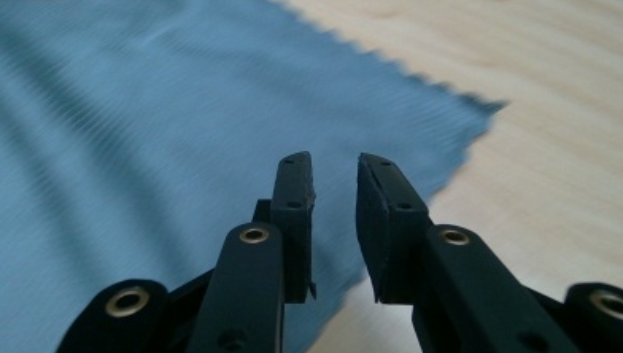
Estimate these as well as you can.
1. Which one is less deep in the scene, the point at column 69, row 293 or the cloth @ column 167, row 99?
point at column 69, row 293
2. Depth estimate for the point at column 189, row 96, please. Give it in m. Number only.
0.167
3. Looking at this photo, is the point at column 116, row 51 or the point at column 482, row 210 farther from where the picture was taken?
point at column 116, row 51
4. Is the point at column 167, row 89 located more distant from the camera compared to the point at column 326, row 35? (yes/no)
no
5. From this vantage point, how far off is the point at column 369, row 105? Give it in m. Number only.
0.169
